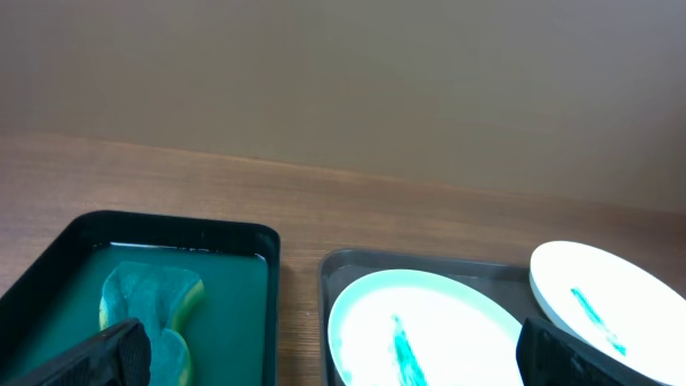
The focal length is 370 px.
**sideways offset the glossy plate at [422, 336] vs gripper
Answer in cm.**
Close to 8.5 cm to the right.

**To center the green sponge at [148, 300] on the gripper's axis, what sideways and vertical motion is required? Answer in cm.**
Go 15.2 cm to the left and 13.0 cm down.

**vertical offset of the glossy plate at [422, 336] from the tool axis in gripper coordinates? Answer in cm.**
In the gripper's own frame, the vertical correction needed to align with the glossy plate at [422, 336] is 19.4 cm down.

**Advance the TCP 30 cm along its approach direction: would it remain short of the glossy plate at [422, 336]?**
No

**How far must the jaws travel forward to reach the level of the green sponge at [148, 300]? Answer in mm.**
That'd be 166 mm.

